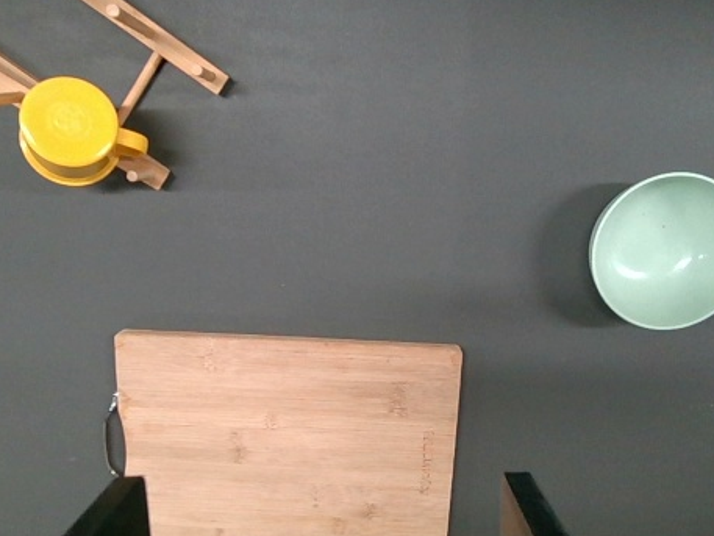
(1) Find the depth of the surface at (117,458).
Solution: Roughly 613 mm from the viewpoint.
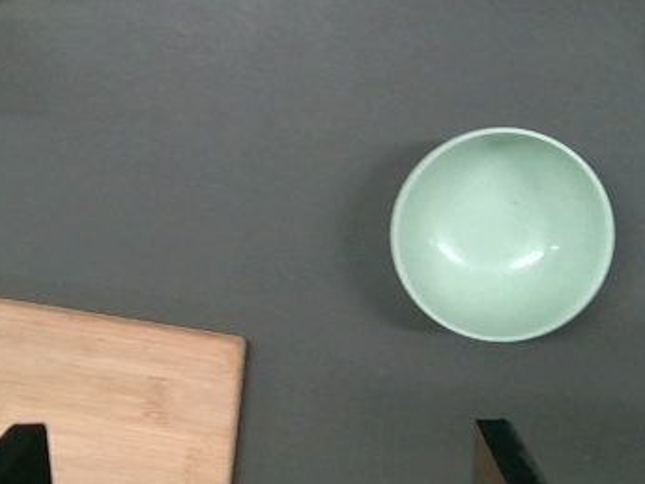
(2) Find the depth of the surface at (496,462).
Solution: Roughly 134 mm from the viewpoint.
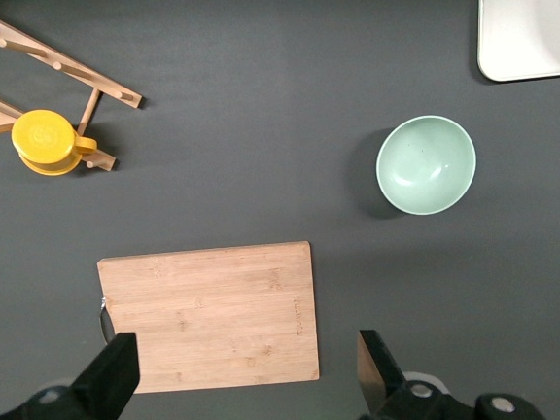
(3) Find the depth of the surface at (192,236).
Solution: Roughly 585 mm from the viewpoint.
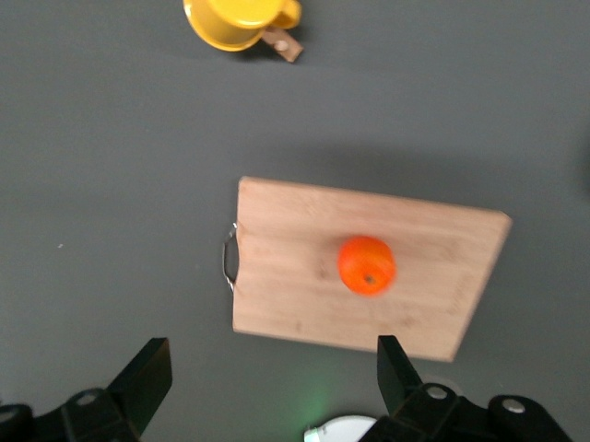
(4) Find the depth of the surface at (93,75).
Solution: Roughly 405 mm from the viewpoint.
